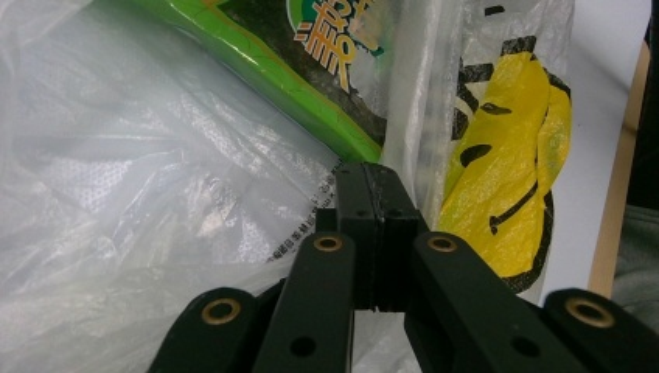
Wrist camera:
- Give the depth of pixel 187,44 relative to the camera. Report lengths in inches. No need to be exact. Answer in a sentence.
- Relative to the camera, pixel 187,44 sits at a depth of 5 in.
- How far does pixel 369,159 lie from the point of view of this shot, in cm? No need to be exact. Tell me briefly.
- The range from the camera to pixel 369,159 is 12 cm.
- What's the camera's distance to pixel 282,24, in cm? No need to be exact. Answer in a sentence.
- From where the picture was taken, pixel 282,24 is about 12 cm away.
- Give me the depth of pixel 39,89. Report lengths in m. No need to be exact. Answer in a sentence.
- Seen from the camera, pixel 39,89 lies at a depth of 0.10 m.
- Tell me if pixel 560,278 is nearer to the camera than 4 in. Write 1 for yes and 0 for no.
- 0
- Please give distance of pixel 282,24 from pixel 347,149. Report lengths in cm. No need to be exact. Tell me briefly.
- Between pixel 282,24 and pixel 347,149, the distance is 5 cm.
